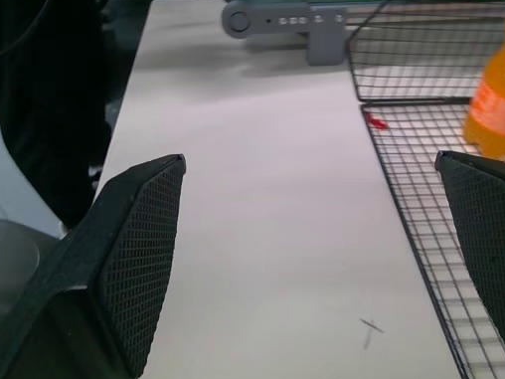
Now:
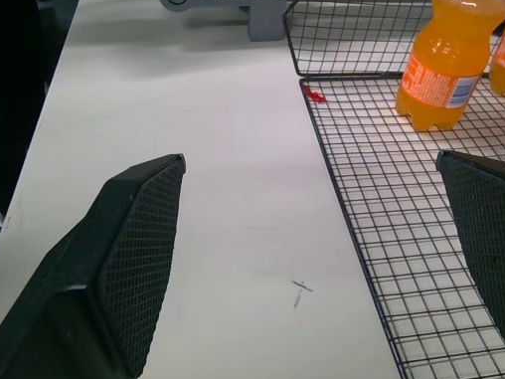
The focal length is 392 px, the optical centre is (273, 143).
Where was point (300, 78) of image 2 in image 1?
[361, 103]
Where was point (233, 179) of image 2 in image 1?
[297, 208]
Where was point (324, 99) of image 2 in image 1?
[386, 126]
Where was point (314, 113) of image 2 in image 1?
[376, 141]
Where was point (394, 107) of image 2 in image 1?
[461, 135]
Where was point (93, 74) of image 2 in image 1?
[160, 98]
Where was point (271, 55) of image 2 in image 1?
[332, 80]
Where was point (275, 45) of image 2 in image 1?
[336, 70]
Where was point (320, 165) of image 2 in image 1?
[385, 196]
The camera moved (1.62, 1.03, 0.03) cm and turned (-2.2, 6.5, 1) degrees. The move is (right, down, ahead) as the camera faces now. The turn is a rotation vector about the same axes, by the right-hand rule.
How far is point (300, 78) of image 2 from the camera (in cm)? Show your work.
Match in image 1: (361, 103)
Lens distortion: small
Without the rotation = (361, 103) rotated by (2.2, -6.5, -1) degrees = (315, 87)
Disparity in x = 315 - 300 = 15 px
Pixels from centre = 315 - 273 = 42 px
Depth = (focal length * move right - pixels from centre * move ahead) / disparity = (392 * 1.62 - 42 * 0.03) / 15 = (635.04 - 1.26) / 15 = 633.78 / 15 = 42.3 cm
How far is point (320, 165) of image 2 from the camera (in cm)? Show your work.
Match in image 1: (385, 196)
Lens distortion: small
Without the rotation = (385, 196) rotated by (2.2, -6.5, -1) degrees = (339, 178)
Disparity in x = 339 - 320 = 19 px
Pixels from centre = 339 - 273 = 66 px
Depth = (focal length * move right - pixels from centre * move ahead) / disparity = (392 * 1.62 - 66 * 0.03) / 19 = (635.04 - 1.98) / 19 = 633.06 / 19 = 33.3 cm
